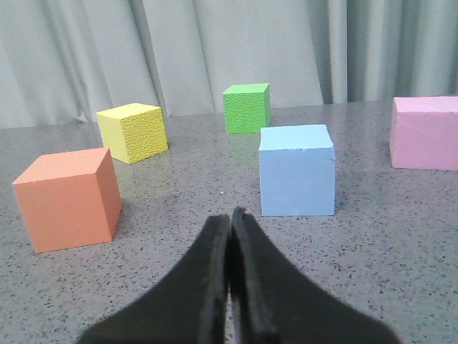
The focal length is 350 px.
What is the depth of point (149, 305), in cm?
6.5
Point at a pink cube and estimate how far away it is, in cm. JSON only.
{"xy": [426, 132], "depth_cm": 33.9}
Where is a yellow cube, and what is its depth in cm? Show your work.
Pixel: (134, 132)
Edges: (103, 140), (164, 125)
Apparent span = √((164 − 103)² + (140 − 125)²) = 63 px
True span ≈ 8.4 cm
Distance = focal length × true span / apparent span = 350 × 8.4 / 63 = 46.7 cm
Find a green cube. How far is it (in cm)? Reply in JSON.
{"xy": [247, 107], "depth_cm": 50.1}
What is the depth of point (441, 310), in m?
0.194
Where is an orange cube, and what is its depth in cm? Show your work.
Pixel: (68, 200)
Edges: (18, 207), (119, 191)
Apparent span = √((119 − 18)² + (207 − 191)²) = 102 px
True span ≈ 8.2 cm
Distance = focal length × true span / apparent span = 350 × 8.2 / 102 = 28.1 cm
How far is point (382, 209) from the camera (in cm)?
29.3
